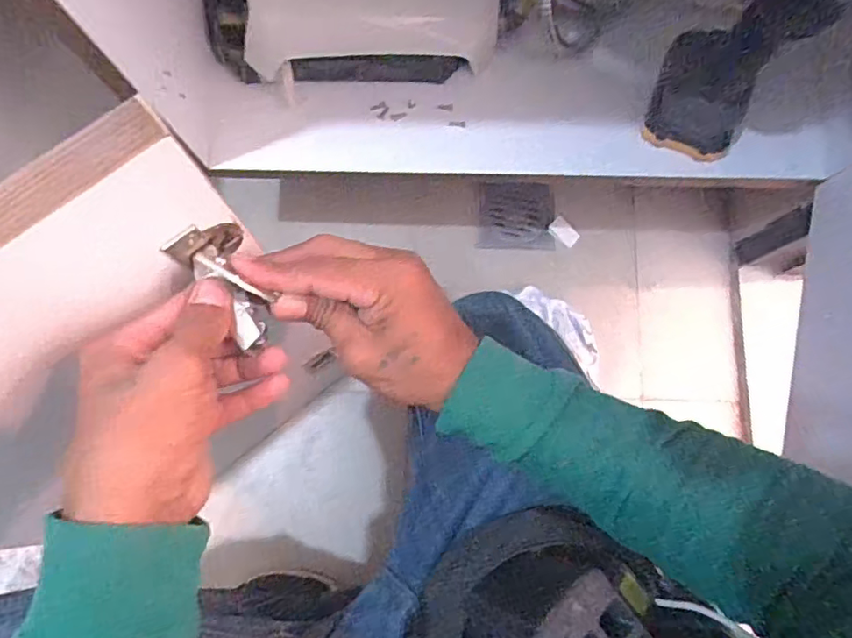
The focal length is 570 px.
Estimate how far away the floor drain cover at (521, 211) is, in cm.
77.8
